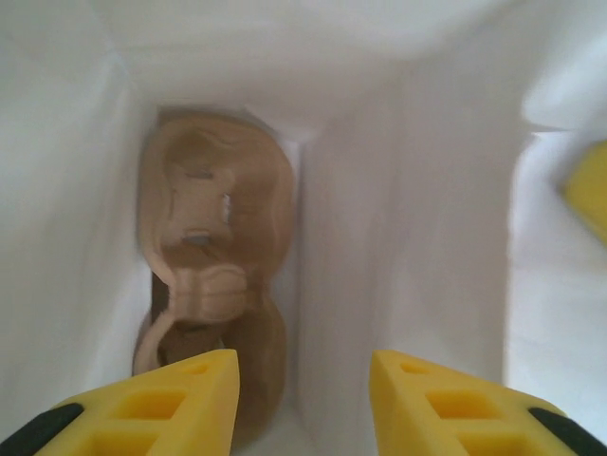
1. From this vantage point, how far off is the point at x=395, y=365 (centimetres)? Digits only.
8.0
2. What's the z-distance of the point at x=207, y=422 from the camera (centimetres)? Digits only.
6.6
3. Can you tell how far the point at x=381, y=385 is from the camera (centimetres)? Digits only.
8.2
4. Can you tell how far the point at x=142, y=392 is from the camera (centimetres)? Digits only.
7.0
